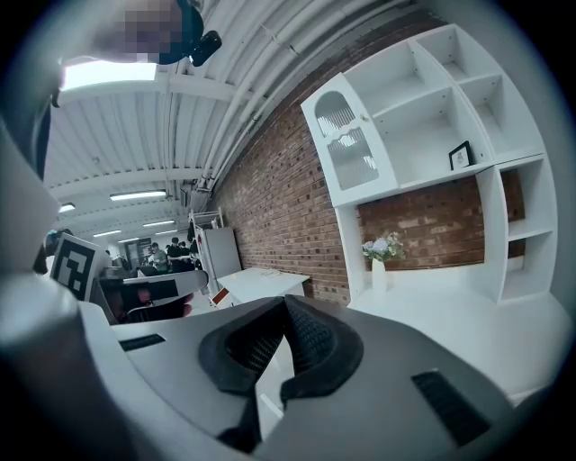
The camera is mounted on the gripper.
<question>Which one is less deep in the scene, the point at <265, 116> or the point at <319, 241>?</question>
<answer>the point at <319, 241></answer>
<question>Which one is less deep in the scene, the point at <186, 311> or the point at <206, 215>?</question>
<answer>the point at <186, 311></answer>
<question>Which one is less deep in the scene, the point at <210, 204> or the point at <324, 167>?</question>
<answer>the point at <324, 167></answer>
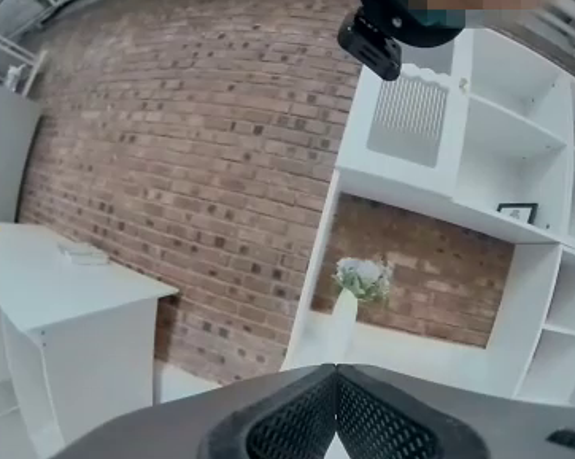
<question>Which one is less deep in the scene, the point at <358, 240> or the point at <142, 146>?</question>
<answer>the point at <358, 240></answer>
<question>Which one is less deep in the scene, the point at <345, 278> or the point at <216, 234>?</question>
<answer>the point at <345, 278></answer>
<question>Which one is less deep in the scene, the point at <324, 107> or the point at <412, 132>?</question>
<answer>the point at <412, 132></answer>
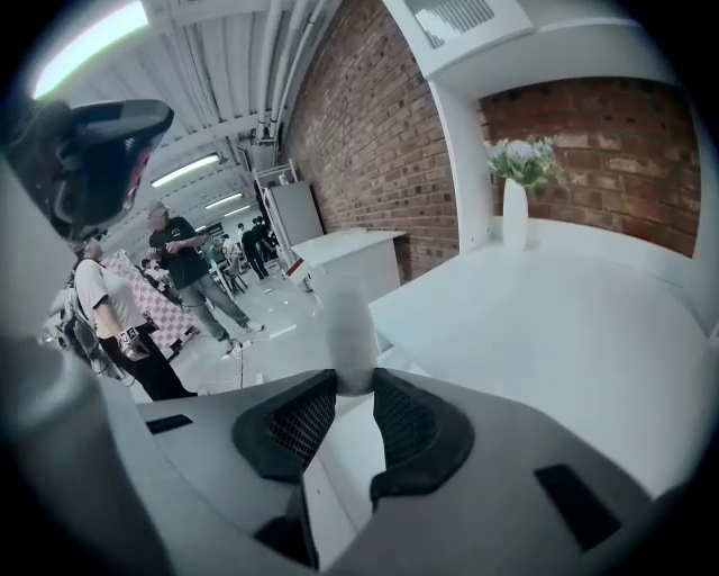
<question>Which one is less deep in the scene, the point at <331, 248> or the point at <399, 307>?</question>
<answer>the point at <399, 307></answer>
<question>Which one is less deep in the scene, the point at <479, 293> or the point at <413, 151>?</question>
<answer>the point at <479, 293></answer>
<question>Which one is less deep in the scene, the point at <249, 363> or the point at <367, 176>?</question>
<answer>the point at <367, 176></answer>
